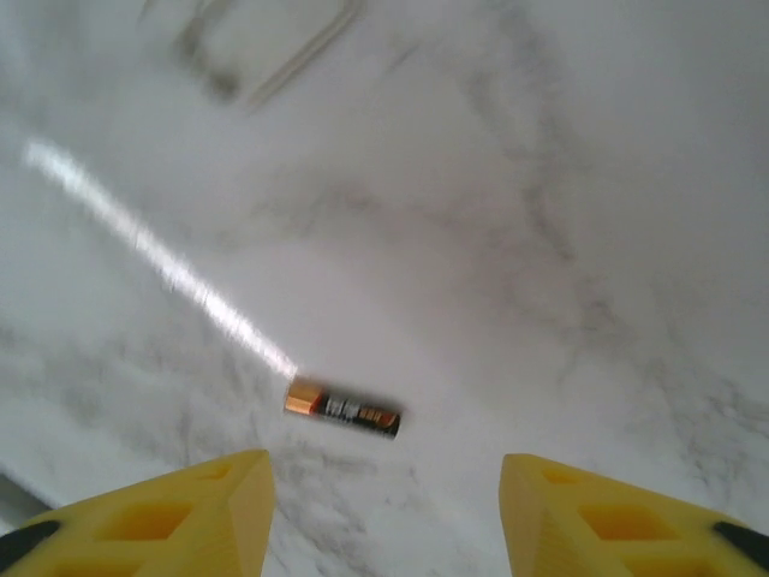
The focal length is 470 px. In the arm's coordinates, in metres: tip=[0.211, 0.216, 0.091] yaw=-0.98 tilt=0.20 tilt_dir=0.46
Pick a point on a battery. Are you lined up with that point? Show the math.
Battery: pixel (343, 412)
Going straight down, the gripper lands at: (382, 339)
Error right in the picture: about -0.014 m
Error up in the picture: about -0.025 m
Picture right, in the arm's axes = (cos(yaw), sin(yaw)) = (cos(-0.98), sin(-0.98)) = (0.557, -0.830)
Picture up, in the arm's axes = (-sin(yaw), cos(yaw)) = (0.830, 0.557)
Move = error right * picture right + error up * picture up = -0.014 * (0.557, -0.830) + (-0.025) * (0.830, 0.557) = (-0.029, -0.002) m
New position = tip + move = (0.211, 0.216) + (-0.029, -0.002) = (0.182, 0.214) m
Length of the move = sqrt((-0.029)^2 + (-0.002)^2) = 0.029 m
Lined up (within 0.02 m)? 0.029 >= 0.02, so no
